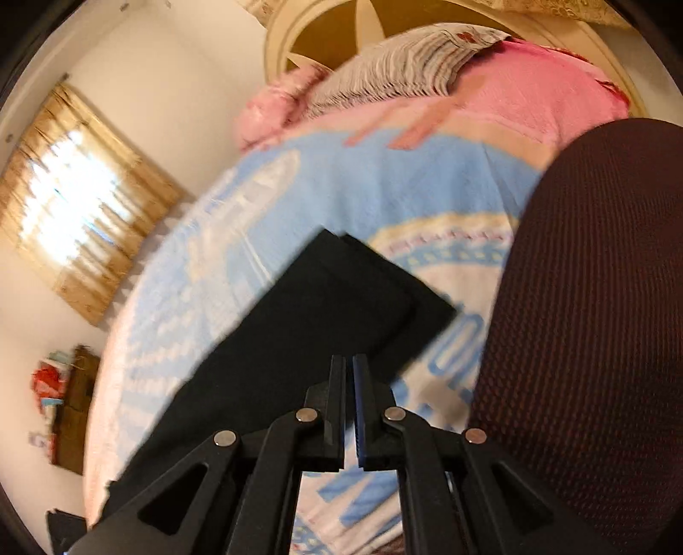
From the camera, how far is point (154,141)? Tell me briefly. Point (154,141) sits 58.1 inches from the camera.
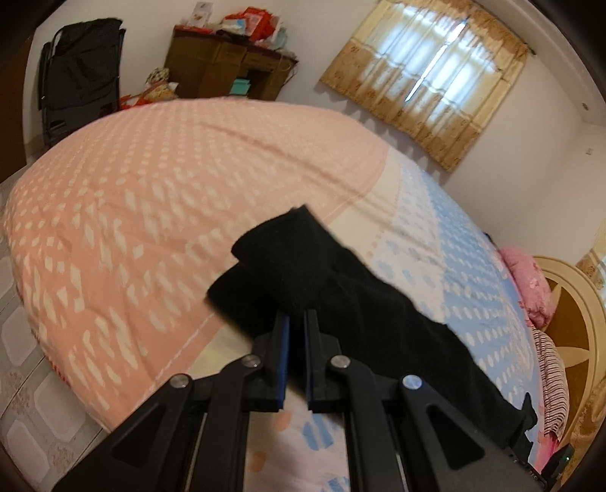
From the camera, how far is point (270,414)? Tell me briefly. Point (270,414) sits 4.6 inches from the camera.
